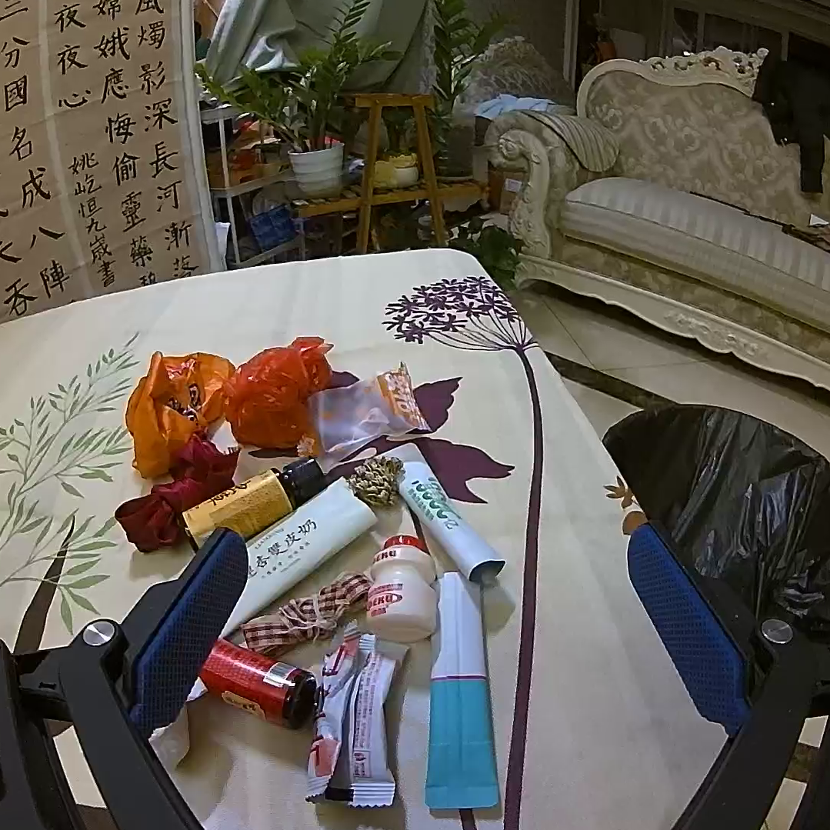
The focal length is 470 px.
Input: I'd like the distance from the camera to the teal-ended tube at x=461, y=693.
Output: About 14.4 cm.
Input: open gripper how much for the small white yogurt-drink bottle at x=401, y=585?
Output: It measures about 2.5 cm.
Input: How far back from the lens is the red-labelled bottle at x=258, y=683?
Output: The camera is 13.1 cm from the red-labelled bottle at x=258, y=683.
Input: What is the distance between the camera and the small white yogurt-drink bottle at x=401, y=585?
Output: Looks like 16.3 cm.
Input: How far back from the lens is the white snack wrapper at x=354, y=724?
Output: The white snack wrapper at x=354, y=724 sits about 13.0 cm away.
